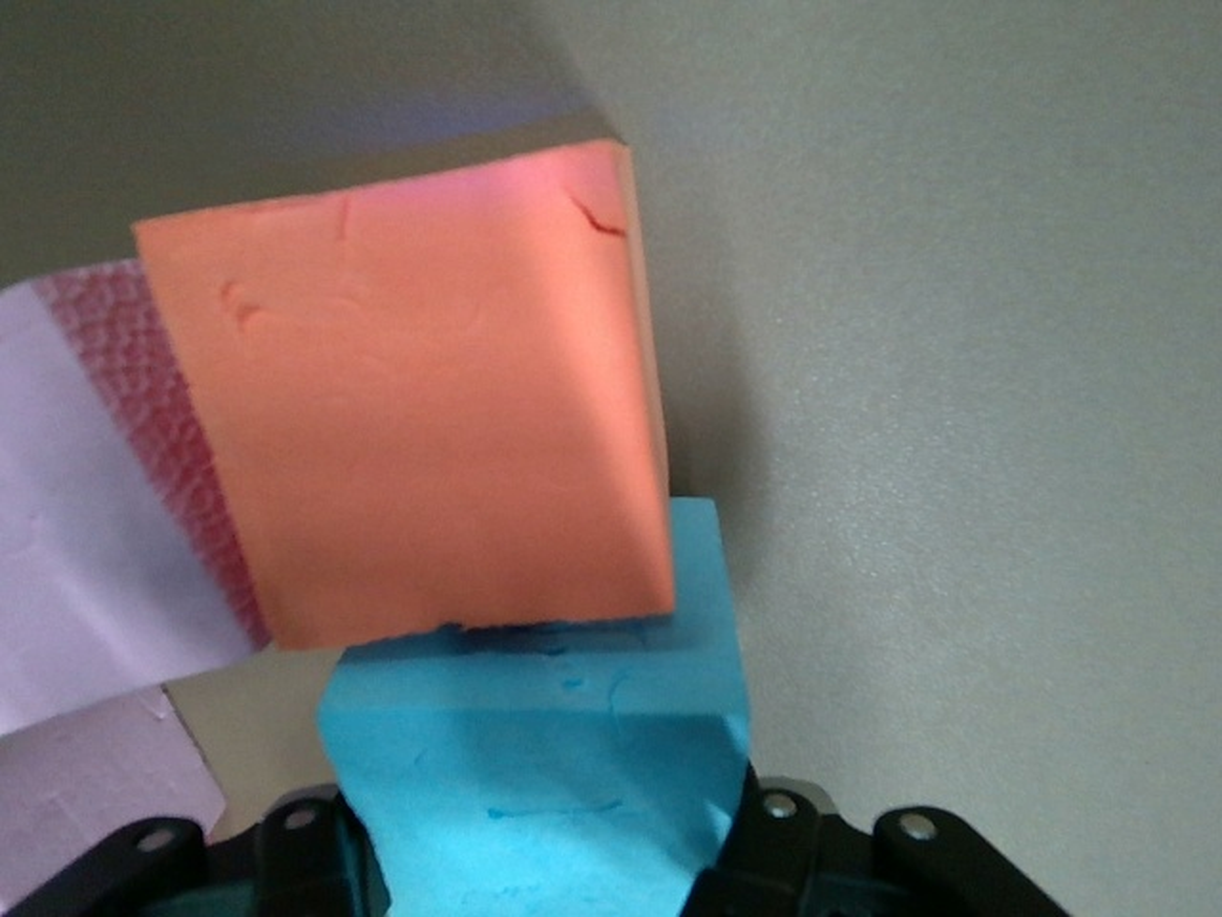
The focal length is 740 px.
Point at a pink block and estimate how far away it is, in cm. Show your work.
Location: (84, 516)
Edge pixels: (11, 286), (135, 688)
Size in the image = sqrt((135 - 11)**2 + (688 - 286)**2) = 421 px
Physical size ~ 5.9 cm
Distance = focal length * physical size / size in the image = 740 * 5.9 / 421 = 10.4 cm
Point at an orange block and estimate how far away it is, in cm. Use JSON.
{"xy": [411, 392], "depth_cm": 8.8}
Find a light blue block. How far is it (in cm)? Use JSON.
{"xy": [535, 747], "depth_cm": 9.9}
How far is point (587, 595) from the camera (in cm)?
9.6
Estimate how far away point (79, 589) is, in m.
0.104
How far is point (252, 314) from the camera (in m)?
0.088
